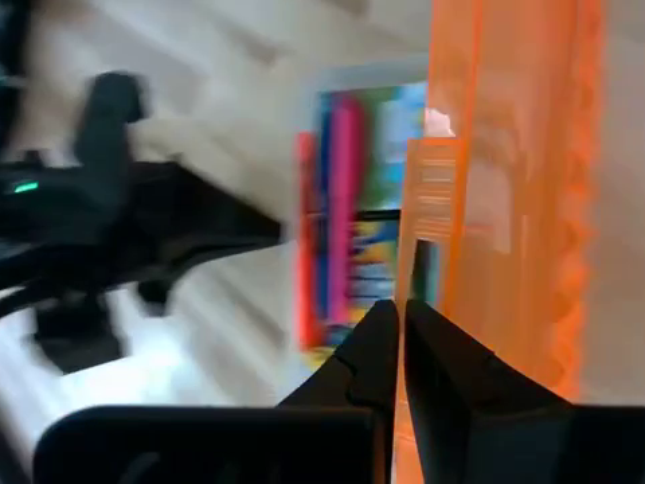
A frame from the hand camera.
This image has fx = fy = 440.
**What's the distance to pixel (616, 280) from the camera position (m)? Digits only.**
0.209

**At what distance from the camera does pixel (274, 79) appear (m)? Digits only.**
0.325

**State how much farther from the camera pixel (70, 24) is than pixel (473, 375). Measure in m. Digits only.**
0.398

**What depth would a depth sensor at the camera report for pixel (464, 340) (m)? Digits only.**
0.078

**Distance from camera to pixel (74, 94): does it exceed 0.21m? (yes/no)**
yes

